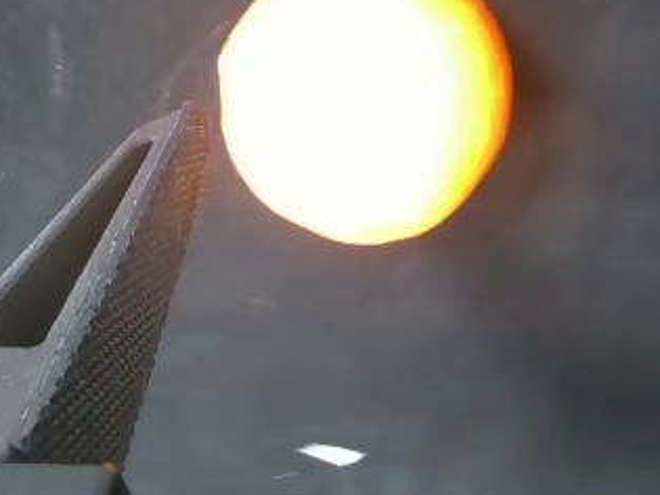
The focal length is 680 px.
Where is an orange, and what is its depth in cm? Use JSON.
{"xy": [363, 91], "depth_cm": 15.5}
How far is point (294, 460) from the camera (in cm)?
25.6
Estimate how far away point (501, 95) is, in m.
0.163
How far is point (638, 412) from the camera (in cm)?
21.5
